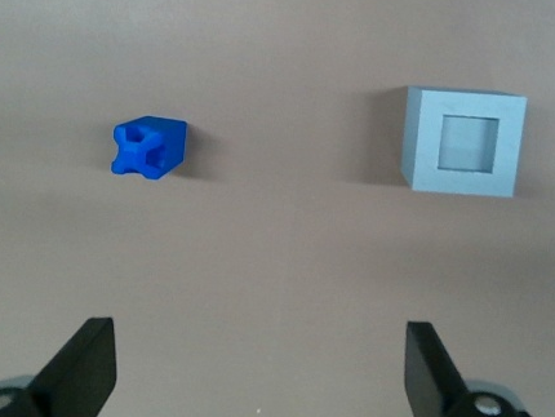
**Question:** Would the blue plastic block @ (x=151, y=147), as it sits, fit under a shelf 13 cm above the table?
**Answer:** yes

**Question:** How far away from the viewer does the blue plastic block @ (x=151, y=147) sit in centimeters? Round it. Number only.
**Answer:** 45

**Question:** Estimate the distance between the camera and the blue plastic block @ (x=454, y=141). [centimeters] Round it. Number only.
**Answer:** 45

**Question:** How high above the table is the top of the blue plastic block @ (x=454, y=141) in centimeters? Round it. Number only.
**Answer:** 8

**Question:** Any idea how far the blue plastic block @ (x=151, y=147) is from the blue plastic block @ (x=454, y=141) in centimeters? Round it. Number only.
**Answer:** 27

